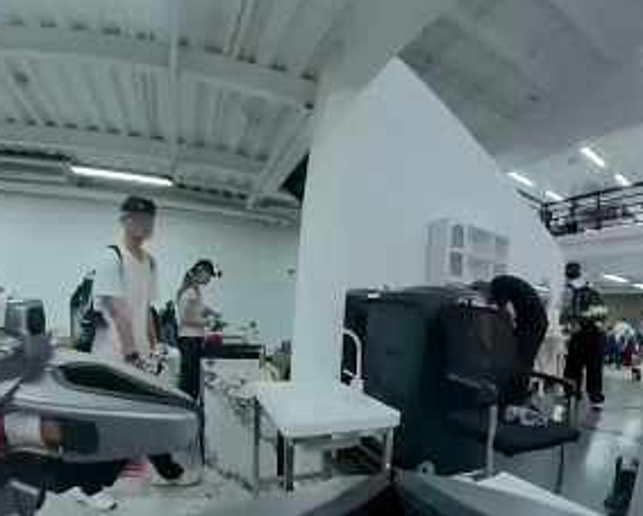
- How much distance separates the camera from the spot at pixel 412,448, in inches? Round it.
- about 61 in
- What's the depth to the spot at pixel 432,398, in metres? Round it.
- about 1.55 m
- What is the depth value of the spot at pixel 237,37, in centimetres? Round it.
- about 222 cm
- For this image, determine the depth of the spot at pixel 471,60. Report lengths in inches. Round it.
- about 219 in
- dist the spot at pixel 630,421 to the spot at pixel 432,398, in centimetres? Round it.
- about 249 cm
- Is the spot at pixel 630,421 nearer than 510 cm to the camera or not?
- yes
